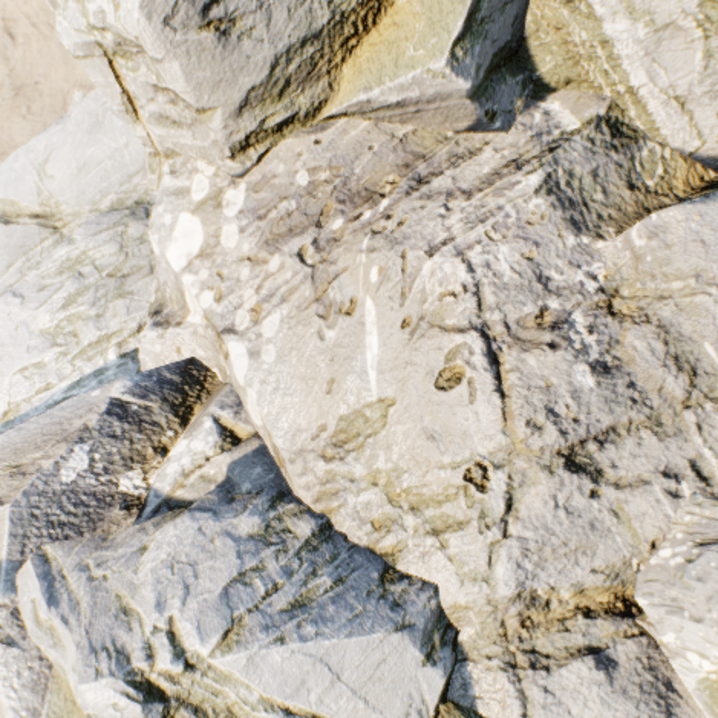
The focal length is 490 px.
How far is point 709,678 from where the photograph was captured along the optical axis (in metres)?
6.23

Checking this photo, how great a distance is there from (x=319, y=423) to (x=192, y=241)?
13.6 ft

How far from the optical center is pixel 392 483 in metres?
7.34

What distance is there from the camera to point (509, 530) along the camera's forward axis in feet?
22.4

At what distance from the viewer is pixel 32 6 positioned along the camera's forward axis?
27598mm

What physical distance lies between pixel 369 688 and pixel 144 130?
10.0 m

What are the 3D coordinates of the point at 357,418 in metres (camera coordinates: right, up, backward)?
(-0.03, -0.96, -7.64)

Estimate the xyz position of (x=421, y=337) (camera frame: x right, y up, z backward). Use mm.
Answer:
(948, 296, -7545)

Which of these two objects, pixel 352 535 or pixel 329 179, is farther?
pixel 329 179

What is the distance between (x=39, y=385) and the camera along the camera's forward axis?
12.1 meters

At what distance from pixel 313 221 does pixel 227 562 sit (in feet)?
18.7

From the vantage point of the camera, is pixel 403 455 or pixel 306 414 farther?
pixel 306 414

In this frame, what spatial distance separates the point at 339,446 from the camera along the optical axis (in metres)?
7.66

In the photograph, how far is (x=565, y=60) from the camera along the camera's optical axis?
840 centimetres

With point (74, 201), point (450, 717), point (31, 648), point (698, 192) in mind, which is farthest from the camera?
point (74, 201)

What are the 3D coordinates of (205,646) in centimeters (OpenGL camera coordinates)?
(-197, -370, -595)

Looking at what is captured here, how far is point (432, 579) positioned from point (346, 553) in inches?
51.5

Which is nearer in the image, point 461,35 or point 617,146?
point 461,35

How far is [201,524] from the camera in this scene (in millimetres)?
7313

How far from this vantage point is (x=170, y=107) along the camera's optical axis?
8456mm

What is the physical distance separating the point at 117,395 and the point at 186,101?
4974mm

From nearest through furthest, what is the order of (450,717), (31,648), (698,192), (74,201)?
(450,717)
(31,648)
(698,192)
(74,201)

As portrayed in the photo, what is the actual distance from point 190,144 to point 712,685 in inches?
450
